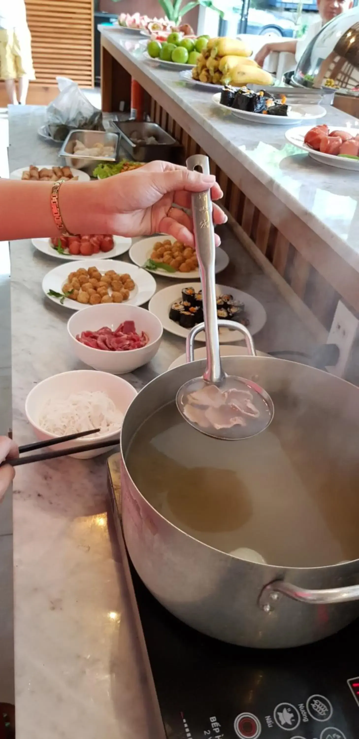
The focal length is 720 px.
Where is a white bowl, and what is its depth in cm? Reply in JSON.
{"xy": [77, 386], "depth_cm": 105.2}
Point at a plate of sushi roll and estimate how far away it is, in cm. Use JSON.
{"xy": [191, 310], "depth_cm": 125.0}
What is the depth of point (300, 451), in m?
0.84
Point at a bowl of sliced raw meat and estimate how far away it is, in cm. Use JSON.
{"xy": [114, 337], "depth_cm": 115.7}
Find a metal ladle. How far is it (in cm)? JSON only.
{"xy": [236, 392], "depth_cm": 85.8}
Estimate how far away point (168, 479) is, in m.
0.80
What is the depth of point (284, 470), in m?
0.82
